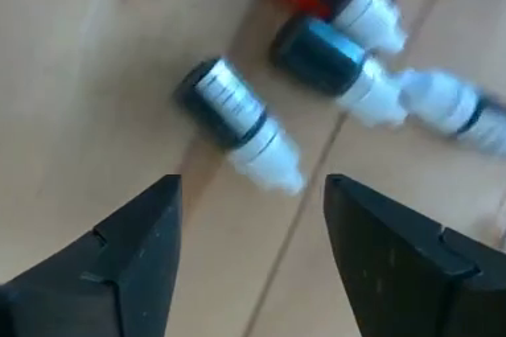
Measured across, the white cap @ column 264, row 159 comes to 0.016 metres.
The depth at the white cap @ column 264, row 159 is 0.128 metres.
